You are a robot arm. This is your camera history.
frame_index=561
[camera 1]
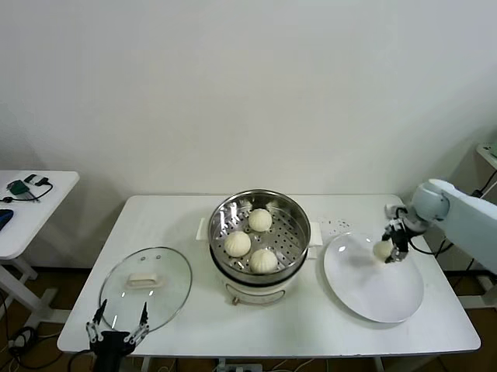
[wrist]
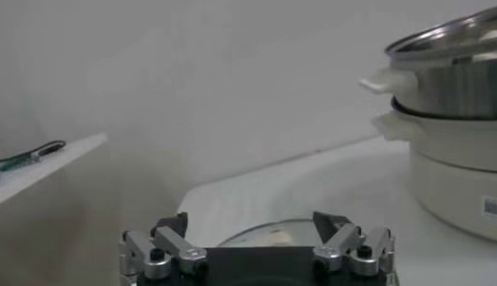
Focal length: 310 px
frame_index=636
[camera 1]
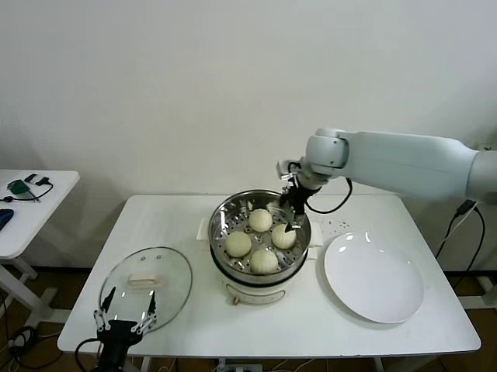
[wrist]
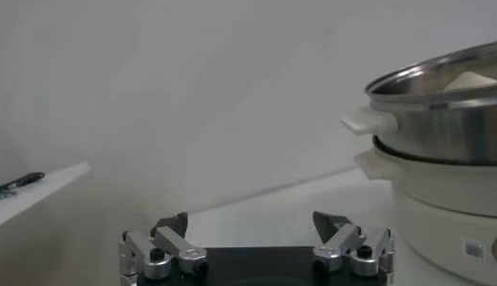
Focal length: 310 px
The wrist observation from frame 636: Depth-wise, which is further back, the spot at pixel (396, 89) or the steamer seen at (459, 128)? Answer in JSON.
{"value": "spot at pixel (396, 89)"}

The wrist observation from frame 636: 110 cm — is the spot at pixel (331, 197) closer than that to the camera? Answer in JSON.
{"value": true}

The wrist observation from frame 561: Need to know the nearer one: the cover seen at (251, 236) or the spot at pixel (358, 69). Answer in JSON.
{"value": "cover seen at (251, 236)"}

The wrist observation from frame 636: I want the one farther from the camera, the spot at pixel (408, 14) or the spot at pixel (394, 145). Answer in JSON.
{"value": "spot at pixel (408, 14)"}

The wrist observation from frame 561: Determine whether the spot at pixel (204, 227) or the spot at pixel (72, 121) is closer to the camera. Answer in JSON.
{"value": "spot at pixel (204, 227)"}

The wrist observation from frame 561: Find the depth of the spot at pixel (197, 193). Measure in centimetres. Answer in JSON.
{"value_cm": 73.6}

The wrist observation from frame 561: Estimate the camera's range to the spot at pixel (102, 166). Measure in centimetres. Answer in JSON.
{"value_cm": 79.9}

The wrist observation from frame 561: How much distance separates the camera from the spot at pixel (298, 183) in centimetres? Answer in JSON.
{"value_cm": 63.9}

